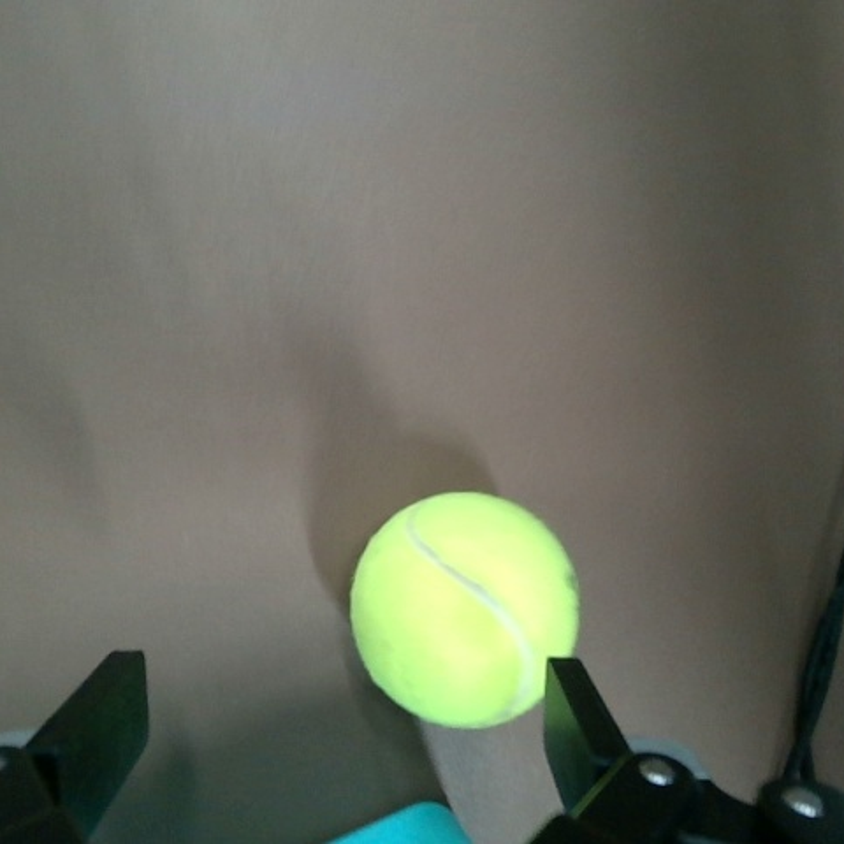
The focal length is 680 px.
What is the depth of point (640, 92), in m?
0.237
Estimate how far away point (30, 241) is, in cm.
19.6
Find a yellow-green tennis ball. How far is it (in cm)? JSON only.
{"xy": [465, 598], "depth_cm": 17.8}
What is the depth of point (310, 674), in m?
0.222
